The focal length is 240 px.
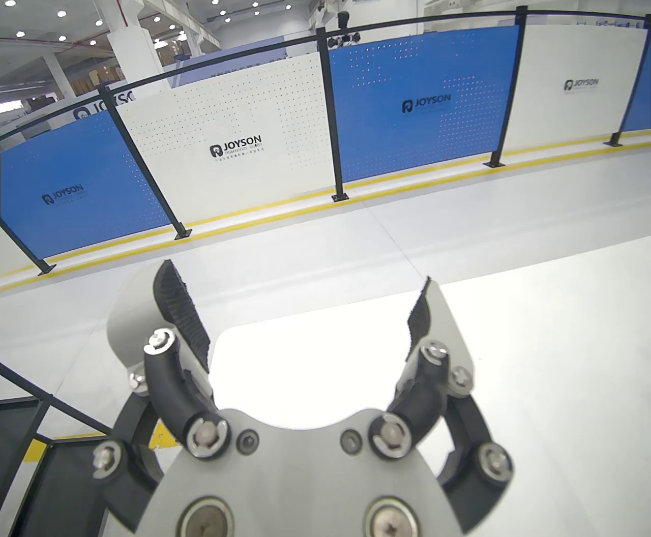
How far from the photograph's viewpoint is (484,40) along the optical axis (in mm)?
1524

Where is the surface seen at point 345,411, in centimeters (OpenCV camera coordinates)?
(5.1, 19.3, 33.1)

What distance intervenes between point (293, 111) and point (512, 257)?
5.411ft

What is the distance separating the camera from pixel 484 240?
1.419m

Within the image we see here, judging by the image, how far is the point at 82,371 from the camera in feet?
4.085

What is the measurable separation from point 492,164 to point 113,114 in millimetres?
2908

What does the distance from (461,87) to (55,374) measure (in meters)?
3.246

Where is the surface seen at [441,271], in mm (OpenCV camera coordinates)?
(723, -2, 1309)

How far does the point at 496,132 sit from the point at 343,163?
4.373 feet

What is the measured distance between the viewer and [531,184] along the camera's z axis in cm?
173.9

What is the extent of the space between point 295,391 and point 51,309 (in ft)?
7.573

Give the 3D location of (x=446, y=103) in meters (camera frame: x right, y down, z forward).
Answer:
(1.046, -1.265, 1.761)

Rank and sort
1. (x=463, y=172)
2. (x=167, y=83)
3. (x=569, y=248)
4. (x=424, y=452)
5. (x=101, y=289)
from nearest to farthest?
(x=424, y=452) < (x=569, y=248) < (x=167, y=83) < (x=101, y=289) < (x=463, y=172)

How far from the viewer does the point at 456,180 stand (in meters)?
1.950

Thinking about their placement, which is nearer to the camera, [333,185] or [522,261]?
[522,261]

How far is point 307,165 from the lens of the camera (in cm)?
192.0

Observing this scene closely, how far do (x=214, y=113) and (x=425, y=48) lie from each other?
4.870 feet

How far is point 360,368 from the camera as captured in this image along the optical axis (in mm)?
372

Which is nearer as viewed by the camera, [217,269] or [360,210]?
[217,269]

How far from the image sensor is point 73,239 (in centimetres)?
188.7

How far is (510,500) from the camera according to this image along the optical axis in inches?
9.10

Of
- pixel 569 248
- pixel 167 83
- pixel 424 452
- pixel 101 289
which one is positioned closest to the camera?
pixel 424 452

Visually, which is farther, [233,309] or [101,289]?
[101,289]
